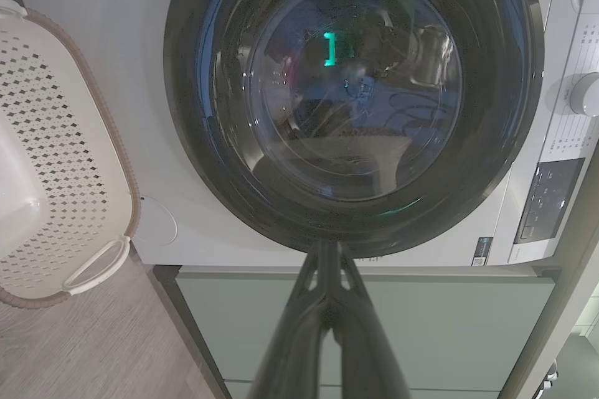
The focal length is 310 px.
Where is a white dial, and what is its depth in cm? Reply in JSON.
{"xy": [591, 93], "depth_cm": 39.5}
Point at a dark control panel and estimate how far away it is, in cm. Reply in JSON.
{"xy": [547, 200], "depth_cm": 50.1}
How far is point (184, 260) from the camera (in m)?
0.615
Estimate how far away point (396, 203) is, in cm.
48.9
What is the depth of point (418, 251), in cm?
55.0
